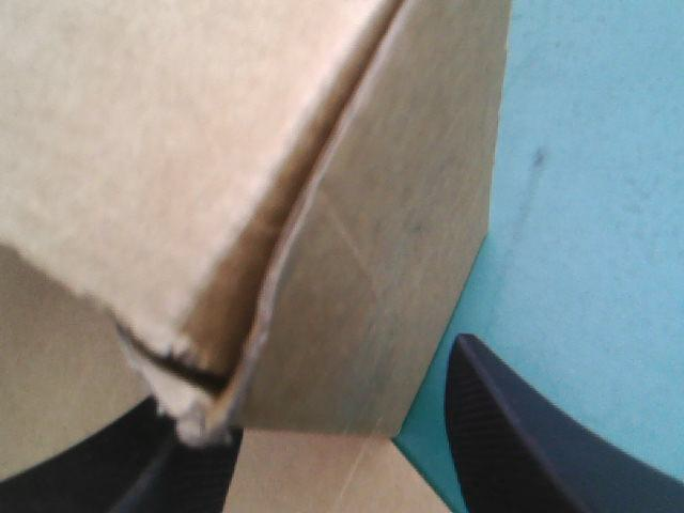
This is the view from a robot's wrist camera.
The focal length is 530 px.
Input: Is the spot at pixel <397, 476> more remote from the camera than the spot at pixel <537, 409>? Return a boolean.
Output: true
Input: How far would I have to move to get from the spot at pixel <397, 476> to the spot at pixel <295, 174> in a straight line? [cm]
Output: 20.0
Input: depth from camera for the spot at pixel <497, 346>
[cm]
Output: 23.2
Input: Depth of the spot at pixel <288, 170> from the viewer? [cm]
Output: 6.1
